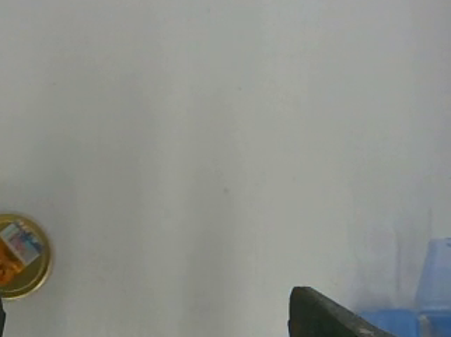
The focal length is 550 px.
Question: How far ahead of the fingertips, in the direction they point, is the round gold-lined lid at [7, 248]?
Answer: 62 millimeters

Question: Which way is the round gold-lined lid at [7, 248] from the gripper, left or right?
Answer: left

